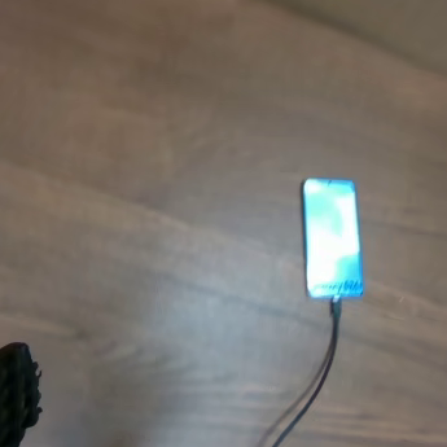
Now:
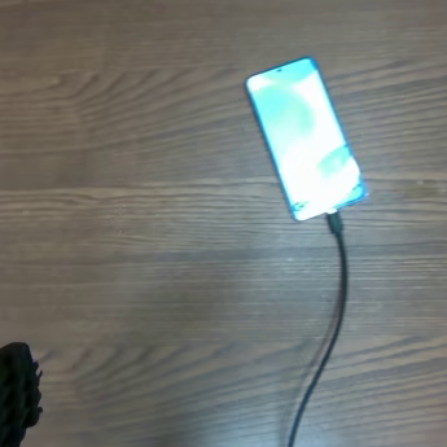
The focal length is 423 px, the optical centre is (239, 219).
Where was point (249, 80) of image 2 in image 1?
[306, 181]
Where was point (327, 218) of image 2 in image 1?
[330, 303]
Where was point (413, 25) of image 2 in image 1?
[424, 189]
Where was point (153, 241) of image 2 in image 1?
[197, 273]
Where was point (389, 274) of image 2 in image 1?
[362, 359]
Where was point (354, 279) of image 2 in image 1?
[338, 355]
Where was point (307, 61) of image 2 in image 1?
[350, 184]
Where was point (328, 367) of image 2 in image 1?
[302, 418]
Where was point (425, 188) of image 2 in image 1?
[403, 305]
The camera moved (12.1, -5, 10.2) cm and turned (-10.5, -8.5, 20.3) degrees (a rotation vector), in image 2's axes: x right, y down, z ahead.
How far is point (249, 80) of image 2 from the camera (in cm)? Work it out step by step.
Match in image 1: (306, 181)
Lens distortion: small
Without the rotation = (306, 181) rotated by (10.5, 8.5, -20.3) degrees = (342, 65)
Shift in x = 342 - 249 = 93 px
Pixels from centre = 342 - 239 = 103 px
Depth = (focal length * move right - pixels from centre * move ahead) / shift = (423 * 12.1 - 103 * 10.2) / 93 = (5118.3 - 1050.6) / 93 = 4067.7 / 93 = 43.7 cm
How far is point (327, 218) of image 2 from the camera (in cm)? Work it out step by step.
Match in image 1: (330, 303)
Lens distortion: small
Without the rotation = (330, 303) rotated by (10.5, 8.5, -20.3) degrees = (407, 179)
Shift in x = 407 - 327 = 80 px
Pixels from centre = 407 - 239 = 168 px
Depth = (focal length * move right - pixels from centre * move ahead) / shift = (423 * 12.1 - 168 * 10.2) / 80 = (5118.3 - 1713.6) / 80 = 3404.7 / 80 = 42.6 cm
